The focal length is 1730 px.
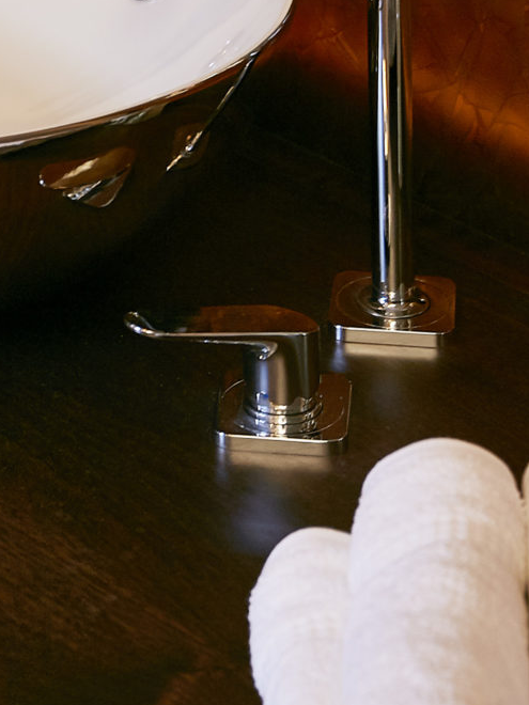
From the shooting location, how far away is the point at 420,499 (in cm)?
60

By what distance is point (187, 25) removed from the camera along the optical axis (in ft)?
3.46

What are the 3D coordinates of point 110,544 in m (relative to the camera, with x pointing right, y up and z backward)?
(-0.07, -0.09, -0.80)

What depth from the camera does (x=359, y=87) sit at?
1136 millimetres

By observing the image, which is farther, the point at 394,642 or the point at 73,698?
the point at 73,698

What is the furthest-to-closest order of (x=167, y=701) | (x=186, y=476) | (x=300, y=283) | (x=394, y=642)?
(x=300, y=283) > (x=186, y=476) > (x=167, y=701) > (x=394, y=642)

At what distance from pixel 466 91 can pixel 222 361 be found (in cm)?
25

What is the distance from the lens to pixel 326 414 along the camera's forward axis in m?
0.88

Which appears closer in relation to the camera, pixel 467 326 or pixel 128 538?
pixel 128 538

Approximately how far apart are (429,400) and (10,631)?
0.27 metres

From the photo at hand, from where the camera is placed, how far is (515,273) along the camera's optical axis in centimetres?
103

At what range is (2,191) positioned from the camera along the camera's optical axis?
83 centimetres

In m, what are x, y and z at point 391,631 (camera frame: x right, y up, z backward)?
(0.04, -0.09, -0.54)

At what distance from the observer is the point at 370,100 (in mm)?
896

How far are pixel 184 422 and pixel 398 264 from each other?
16 cm

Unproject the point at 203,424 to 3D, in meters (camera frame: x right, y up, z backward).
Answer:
(-0.03, -0.04, -0.89)

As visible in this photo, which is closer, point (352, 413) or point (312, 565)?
point (312, 565)

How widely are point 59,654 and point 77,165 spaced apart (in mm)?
243

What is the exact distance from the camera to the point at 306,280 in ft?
3.34

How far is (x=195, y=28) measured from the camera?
41.2 inches

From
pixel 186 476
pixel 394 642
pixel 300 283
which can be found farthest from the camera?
pixel 300 283

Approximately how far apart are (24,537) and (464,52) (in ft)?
1.39

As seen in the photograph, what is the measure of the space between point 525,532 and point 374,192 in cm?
36
